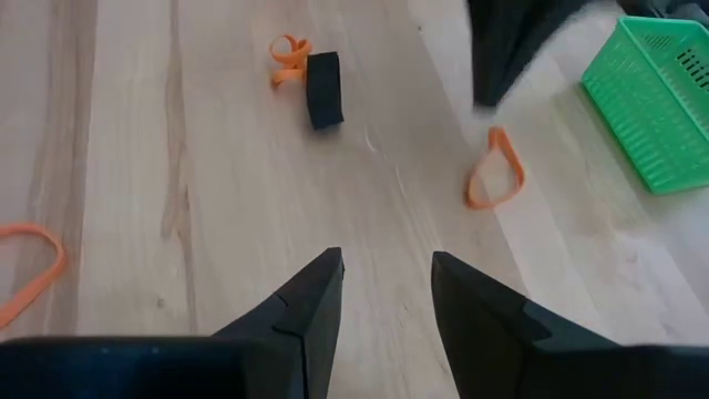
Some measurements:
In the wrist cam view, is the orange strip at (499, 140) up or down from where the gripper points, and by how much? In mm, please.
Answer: Up: 4 mm.
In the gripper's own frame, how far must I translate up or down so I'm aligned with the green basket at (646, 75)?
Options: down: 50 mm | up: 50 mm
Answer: up: 50 mm
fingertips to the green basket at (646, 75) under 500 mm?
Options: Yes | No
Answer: Yes
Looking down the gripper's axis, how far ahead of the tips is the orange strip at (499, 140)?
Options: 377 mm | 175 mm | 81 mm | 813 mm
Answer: 175 mm
